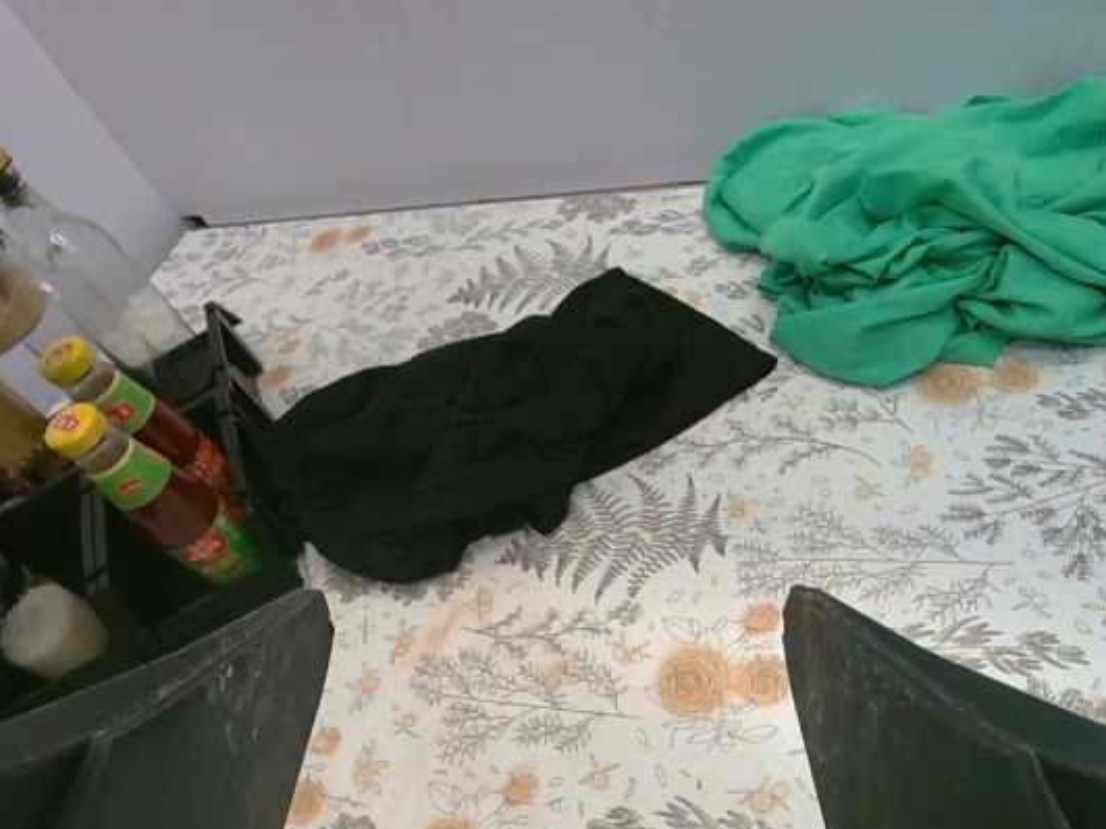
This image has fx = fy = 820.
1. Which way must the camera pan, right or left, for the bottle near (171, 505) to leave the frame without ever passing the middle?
right
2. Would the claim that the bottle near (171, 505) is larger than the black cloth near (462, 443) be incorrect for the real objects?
yes
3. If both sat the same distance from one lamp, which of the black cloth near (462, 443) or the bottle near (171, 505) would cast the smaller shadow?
the bottle
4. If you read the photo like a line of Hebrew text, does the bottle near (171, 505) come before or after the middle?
after
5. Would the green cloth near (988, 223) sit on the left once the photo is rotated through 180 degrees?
yes
